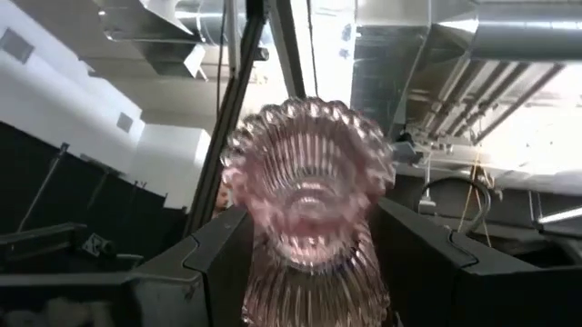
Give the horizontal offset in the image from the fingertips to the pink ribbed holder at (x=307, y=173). 0.4cm left.
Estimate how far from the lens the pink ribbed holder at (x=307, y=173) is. Around 10.9cm.
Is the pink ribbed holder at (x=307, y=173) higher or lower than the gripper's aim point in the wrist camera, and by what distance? 1.3cm up.
